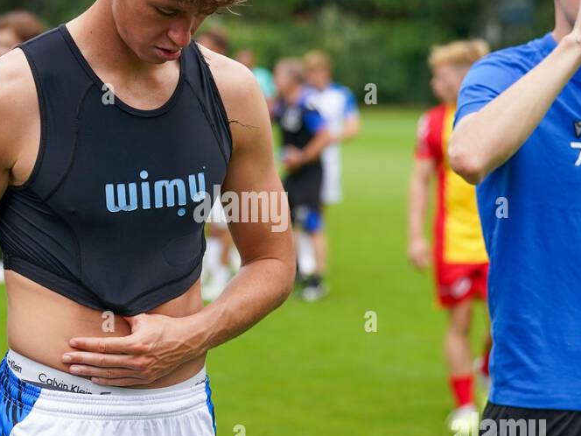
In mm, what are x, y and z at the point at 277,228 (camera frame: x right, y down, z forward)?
(-33, 26, 3484)

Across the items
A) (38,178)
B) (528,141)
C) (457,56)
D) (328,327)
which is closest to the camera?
(38,178)

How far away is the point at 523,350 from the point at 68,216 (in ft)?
4.51

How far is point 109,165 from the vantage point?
10.2ft

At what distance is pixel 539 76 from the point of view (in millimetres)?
3458

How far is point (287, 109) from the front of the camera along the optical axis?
604 inches

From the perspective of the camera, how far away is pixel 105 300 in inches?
123

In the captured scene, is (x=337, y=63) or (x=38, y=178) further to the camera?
(x=337, y=63)

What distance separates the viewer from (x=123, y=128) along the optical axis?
3128 mm

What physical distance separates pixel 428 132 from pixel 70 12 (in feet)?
124

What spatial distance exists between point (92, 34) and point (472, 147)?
1011 millimetres

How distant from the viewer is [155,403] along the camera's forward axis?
125 inches

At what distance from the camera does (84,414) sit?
312cm

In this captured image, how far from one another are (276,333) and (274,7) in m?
40.5

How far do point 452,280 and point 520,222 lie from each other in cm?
487

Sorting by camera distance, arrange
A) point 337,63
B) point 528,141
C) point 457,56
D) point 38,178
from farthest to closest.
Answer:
point 337,63
point 457,56
point 528,141
point 38,178

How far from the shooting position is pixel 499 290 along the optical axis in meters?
3.82

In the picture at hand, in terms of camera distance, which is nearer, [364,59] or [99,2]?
[99,2]

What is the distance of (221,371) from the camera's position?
34.5 feet

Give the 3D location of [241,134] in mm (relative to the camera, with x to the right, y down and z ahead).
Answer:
(-124, -209, 3402)

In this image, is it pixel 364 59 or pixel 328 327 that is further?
pixel 364 59

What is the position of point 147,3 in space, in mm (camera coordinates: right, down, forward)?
(-314, -471, 2985)

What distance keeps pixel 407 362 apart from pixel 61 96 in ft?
26.9
